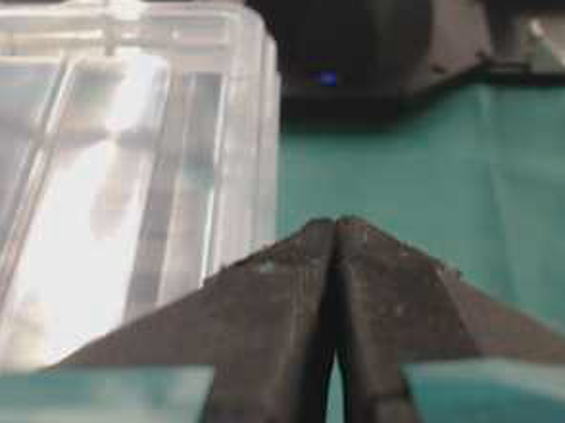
Measured point to point, point (442, 210) and the lid at (87, 191) are 27.2 cm apart.
Of the two, point (168, 235) and point (239, 312), the one nearest the camera is point (239, 312).
The camera sees point (408, 189) at a depth of 71.0 cm.
The straight-line distance between point (39, 200) and point (168, 235) is 5.6 cm.
